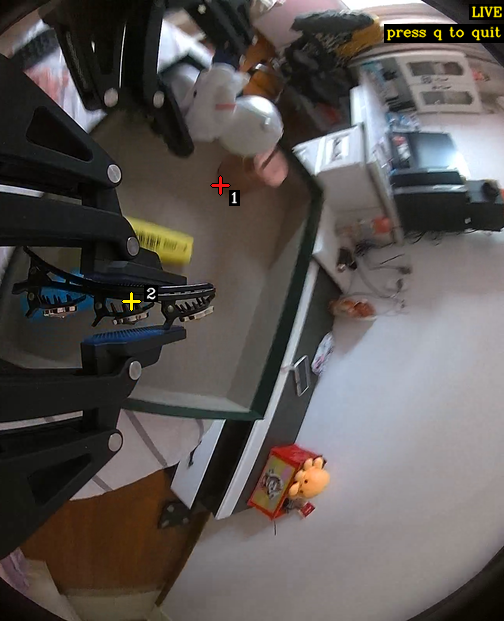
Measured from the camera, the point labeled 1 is 21.7 centimetres away.
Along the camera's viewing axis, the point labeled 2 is 9.5 centimetres out.
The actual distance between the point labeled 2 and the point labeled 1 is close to 17.2 centimetres.
